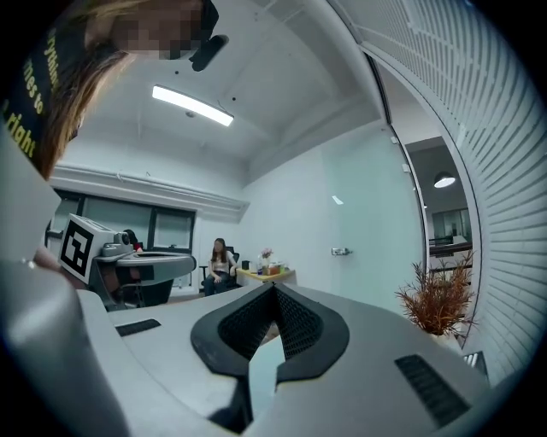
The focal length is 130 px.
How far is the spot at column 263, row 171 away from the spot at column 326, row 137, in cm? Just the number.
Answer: 145.2
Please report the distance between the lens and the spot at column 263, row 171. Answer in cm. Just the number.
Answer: 271.1
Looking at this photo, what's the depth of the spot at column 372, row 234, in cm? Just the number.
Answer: 107.0
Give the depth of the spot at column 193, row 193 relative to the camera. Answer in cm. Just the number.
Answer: 221.9
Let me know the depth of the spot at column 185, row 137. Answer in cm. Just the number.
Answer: 216.9
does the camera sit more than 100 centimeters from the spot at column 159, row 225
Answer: Yes.
